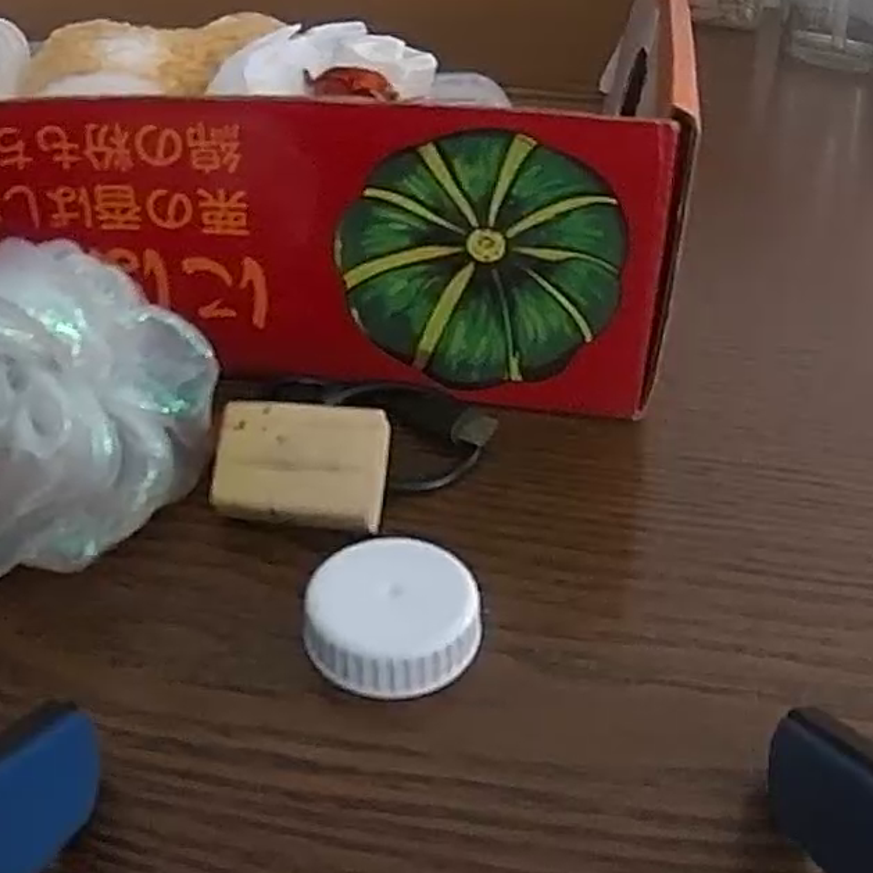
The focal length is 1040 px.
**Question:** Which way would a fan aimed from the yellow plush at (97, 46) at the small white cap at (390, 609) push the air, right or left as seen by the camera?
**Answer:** right

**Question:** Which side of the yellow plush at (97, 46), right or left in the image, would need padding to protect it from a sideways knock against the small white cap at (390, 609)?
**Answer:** right

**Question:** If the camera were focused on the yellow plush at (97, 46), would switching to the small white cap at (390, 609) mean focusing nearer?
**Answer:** yes

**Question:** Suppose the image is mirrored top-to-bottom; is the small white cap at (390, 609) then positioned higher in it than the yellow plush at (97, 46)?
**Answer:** yes

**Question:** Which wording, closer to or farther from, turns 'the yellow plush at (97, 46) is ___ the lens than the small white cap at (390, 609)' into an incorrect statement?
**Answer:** closer to

